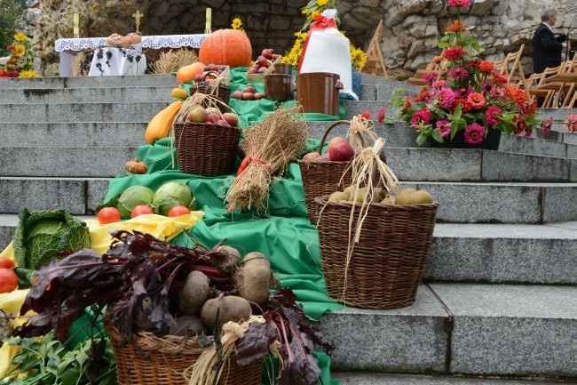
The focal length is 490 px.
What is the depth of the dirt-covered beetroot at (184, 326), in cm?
152.4
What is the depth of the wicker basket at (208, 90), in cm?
369.5
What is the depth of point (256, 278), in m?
1.66
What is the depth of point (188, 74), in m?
5.26
